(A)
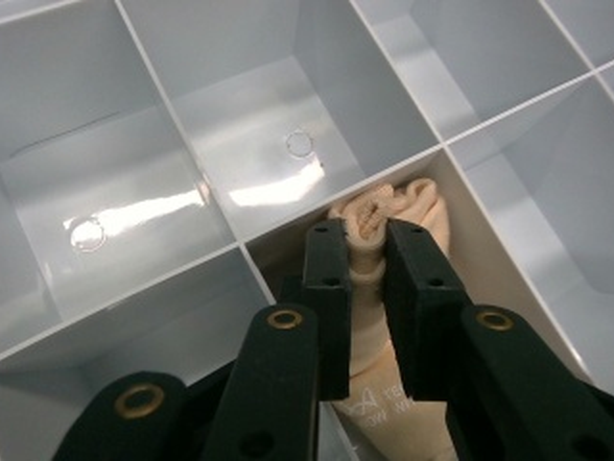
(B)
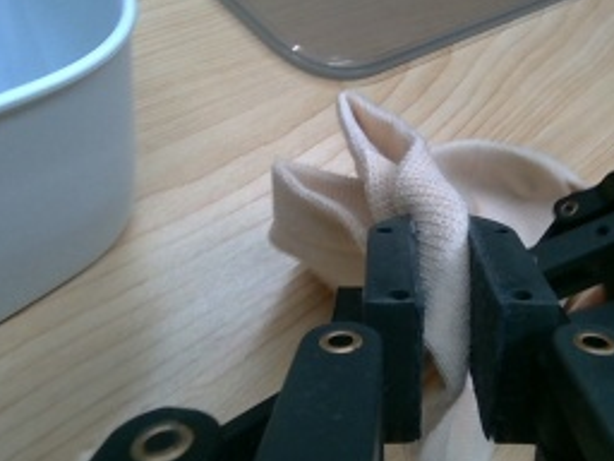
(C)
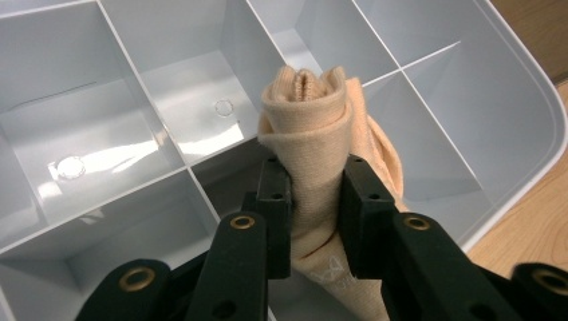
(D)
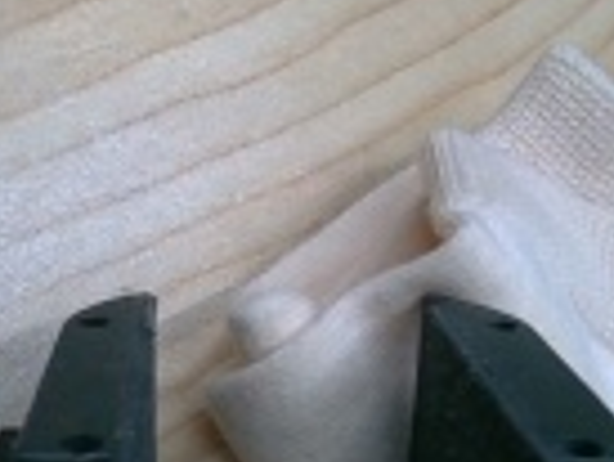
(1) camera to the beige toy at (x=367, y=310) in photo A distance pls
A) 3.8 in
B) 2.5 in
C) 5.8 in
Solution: A)
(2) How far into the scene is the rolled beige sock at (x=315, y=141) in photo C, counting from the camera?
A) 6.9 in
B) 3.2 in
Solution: B)
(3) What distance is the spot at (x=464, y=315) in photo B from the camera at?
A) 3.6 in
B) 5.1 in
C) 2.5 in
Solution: A)
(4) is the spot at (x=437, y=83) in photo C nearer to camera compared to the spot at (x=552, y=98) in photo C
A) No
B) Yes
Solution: A)
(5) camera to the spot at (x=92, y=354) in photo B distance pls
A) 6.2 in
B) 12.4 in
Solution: A)
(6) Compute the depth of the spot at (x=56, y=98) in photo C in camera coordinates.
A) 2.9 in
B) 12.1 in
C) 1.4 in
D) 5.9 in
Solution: D)
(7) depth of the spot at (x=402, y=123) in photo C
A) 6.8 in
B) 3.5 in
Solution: A)
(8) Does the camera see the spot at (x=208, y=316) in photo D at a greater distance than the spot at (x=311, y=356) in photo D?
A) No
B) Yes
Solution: B)
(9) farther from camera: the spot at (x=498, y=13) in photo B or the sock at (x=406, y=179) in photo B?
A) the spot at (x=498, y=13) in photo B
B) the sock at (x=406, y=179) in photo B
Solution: A)
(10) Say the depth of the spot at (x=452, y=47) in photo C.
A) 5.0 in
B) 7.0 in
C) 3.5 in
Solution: B)
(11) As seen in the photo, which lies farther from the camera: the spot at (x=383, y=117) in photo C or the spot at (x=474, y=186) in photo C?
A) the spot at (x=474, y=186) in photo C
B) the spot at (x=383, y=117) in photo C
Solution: B)
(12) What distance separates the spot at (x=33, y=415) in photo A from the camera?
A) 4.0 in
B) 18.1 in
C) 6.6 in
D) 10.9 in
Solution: A)
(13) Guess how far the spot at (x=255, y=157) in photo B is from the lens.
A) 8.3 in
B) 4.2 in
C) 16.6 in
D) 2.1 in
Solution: A)
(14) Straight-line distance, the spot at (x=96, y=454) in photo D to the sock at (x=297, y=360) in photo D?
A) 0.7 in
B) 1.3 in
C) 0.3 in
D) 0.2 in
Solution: B)
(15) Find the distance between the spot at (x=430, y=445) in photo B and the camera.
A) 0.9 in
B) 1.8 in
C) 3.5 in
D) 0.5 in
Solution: C)
